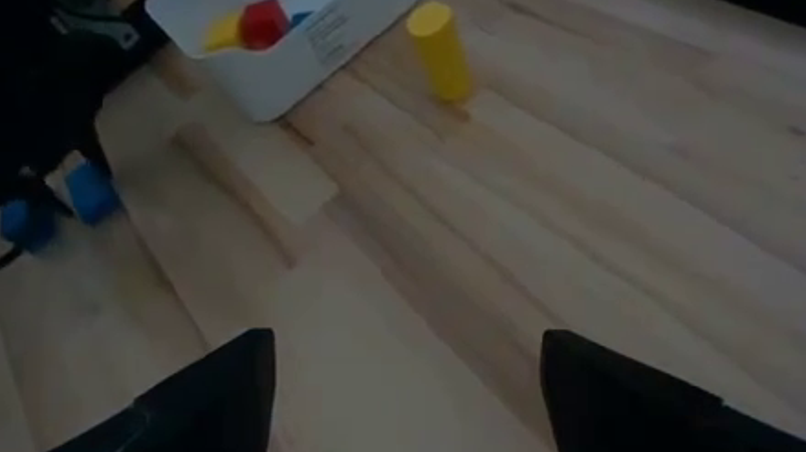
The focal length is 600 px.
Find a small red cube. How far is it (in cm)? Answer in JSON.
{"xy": [264, 26], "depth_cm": 48.7}
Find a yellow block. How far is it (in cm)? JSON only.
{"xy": [431, 26], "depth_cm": 36.8}
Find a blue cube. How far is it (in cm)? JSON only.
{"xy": [88, 185], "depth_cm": 49.7}
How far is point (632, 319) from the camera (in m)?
0.292
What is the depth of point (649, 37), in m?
0.374
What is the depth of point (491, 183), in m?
0.364
